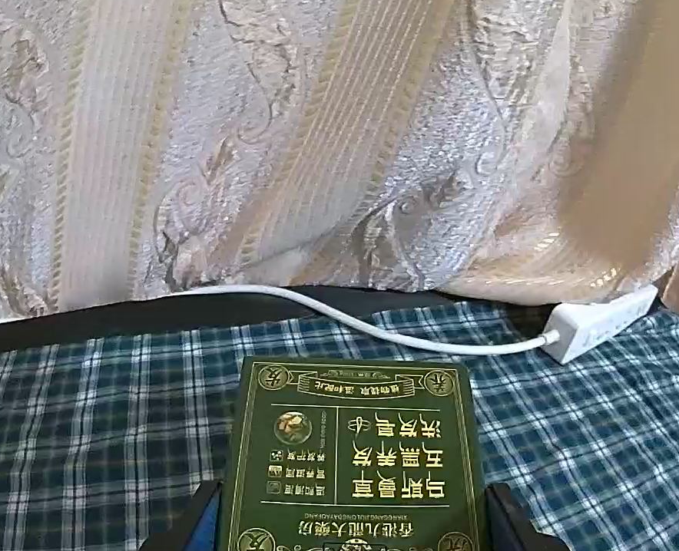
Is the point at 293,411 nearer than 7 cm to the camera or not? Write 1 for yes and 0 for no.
0
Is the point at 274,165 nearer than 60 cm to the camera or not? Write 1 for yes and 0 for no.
1
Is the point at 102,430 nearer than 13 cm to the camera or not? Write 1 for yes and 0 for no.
0
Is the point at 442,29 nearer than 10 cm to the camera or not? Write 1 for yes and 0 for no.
0
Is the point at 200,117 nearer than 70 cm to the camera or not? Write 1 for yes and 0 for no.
1
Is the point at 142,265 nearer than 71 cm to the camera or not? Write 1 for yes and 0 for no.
1
